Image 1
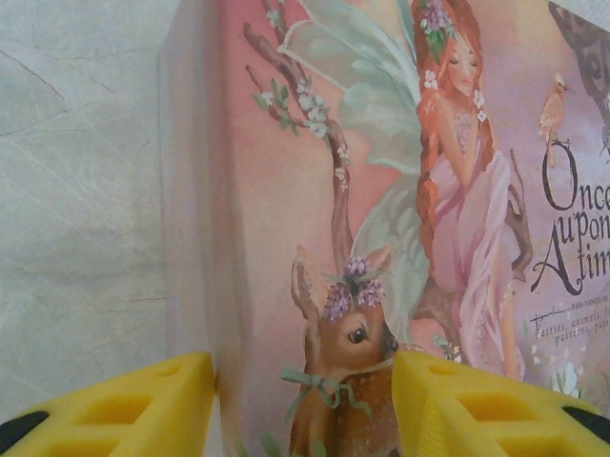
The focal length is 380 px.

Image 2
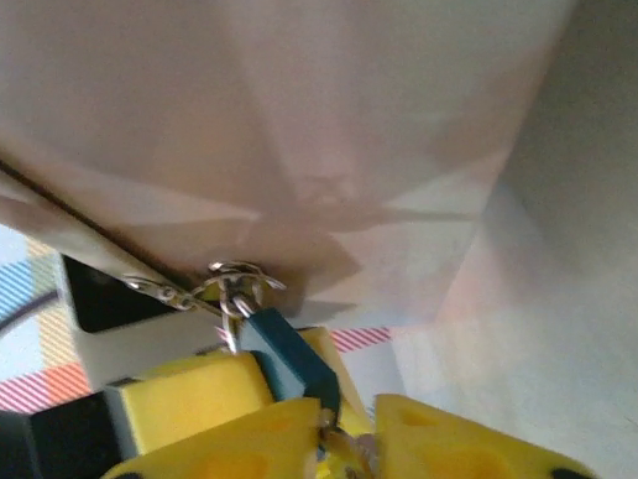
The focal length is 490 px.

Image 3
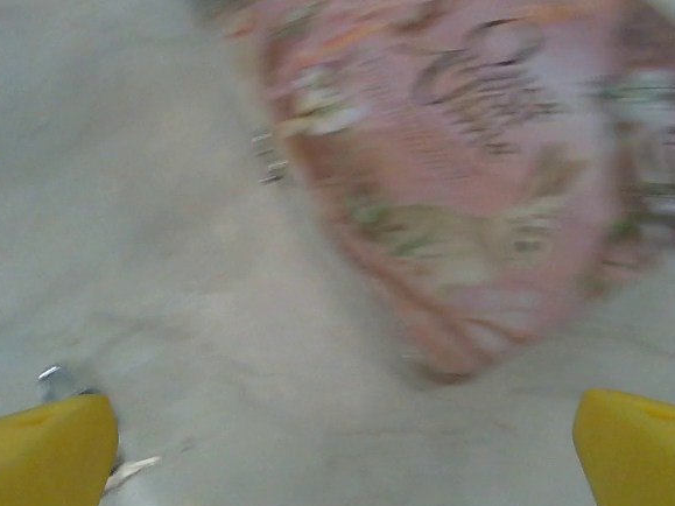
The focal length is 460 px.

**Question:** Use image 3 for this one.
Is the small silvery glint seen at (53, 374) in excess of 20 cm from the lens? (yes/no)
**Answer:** Yes.

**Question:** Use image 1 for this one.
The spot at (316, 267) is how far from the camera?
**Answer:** ~9.0 cm.

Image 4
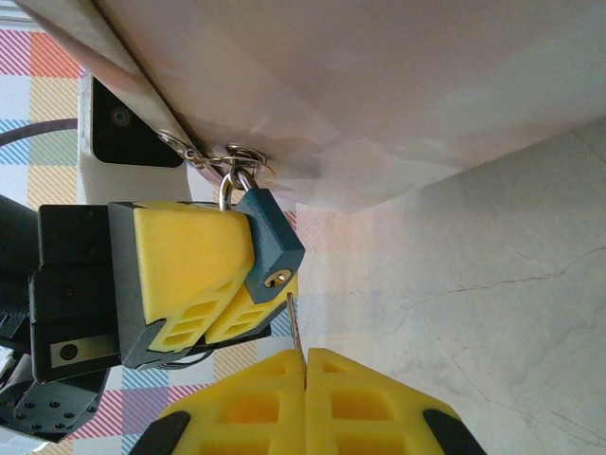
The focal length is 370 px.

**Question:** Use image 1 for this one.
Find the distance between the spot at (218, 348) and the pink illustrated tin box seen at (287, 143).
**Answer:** ~5.4 cm.

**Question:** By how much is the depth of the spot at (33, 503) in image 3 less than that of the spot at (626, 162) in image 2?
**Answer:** 5.0 cm.

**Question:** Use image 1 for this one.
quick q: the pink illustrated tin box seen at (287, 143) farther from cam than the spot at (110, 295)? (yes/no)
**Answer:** No.

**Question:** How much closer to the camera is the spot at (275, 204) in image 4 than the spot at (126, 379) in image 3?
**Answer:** 14.3 cm.

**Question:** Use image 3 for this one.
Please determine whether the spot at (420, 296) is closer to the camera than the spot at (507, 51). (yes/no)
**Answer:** Yes.

